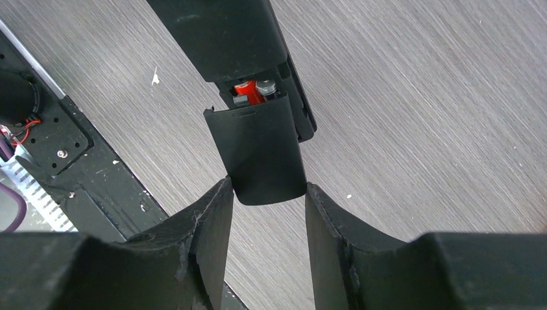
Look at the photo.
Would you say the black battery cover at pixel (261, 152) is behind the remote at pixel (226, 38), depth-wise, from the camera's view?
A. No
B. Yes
B
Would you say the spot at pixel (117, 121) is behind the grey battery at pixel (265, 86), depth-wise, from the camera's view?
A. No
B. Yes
B
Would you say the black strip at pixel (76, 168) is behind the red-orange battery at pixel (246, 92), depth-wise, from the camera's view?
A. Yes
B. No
A
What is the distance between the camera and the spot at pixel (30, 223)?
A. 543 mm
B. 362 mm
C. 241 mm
B
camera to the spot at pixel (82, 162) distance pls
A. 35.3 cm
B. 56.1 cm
A
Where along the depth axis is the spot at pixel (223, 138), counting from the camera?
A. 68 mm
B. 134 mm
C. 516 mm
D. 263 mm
B
